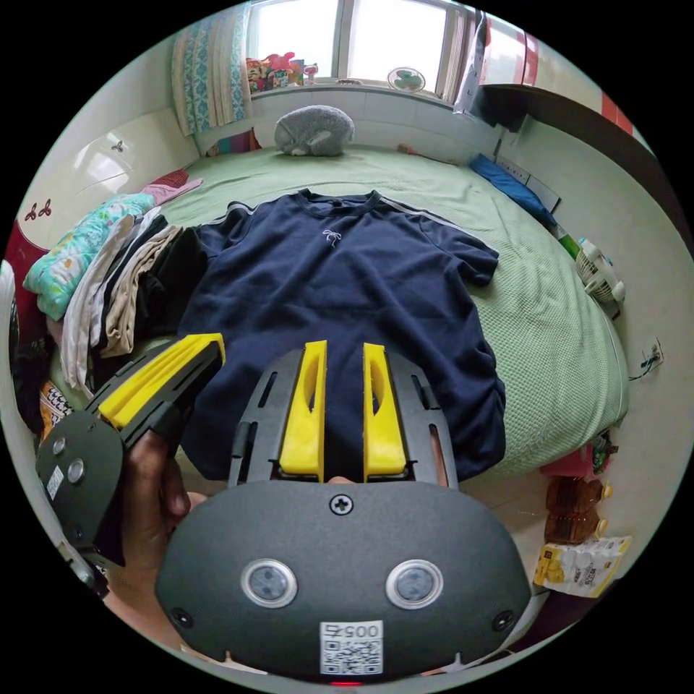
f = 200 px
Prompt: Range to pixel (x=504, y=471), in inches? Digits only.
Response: 9.4

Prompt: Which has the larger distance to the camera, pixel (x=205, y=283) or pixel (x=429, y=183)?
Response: pixel (x=429, y=183)

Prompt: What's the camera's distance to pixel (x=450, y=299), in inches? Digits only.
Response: 12.6

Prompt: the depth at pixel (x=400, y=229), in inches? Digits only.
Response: 16.6

